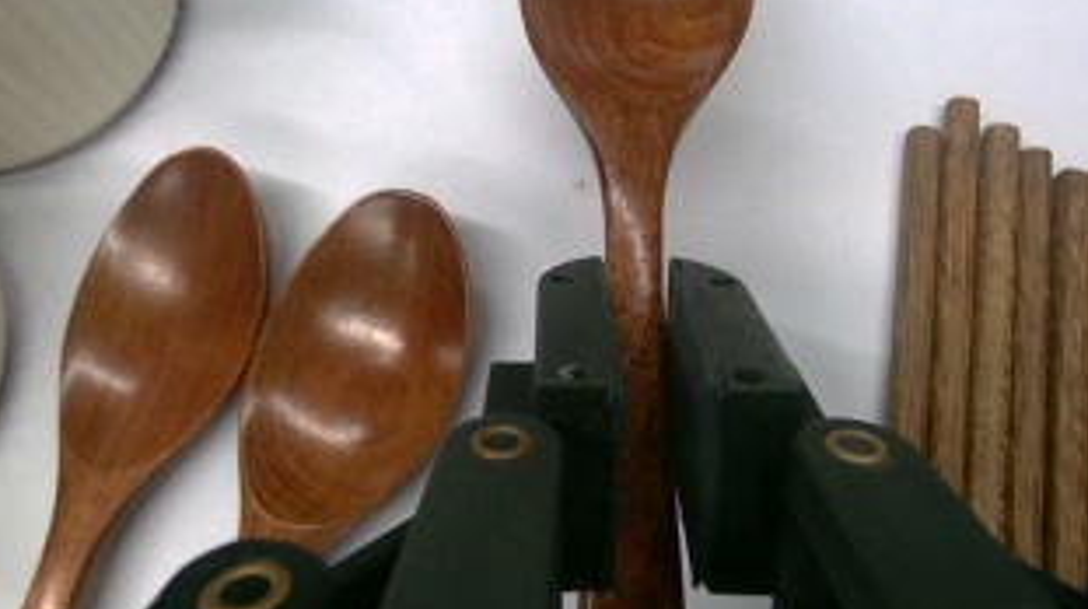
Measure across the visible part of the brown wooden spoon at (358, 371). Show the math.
True size ≈ 4.1 cm
Opposite edges: (255, 351), (454, 390)
Apparent size = √((454 − 255)² + (390 − 351)²) = 203 px
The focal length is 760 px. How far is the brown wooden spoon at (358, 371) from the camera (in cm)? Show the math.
Distance from the camera = focal length × true size ÷ apparent size = 760 × 4.1 ÷ 203 = 15.3 cm
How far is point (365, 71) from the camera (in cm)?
18.9
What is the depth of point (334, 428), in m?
0.143
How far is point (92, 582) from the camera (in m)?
0.144
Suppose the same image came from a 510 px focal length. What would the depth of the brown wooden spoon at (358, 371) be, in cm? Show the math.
Distance from the camera = focal length × true size ÷ apparent size = 510 × 4.1 ÷ 203 = 10.3 cm
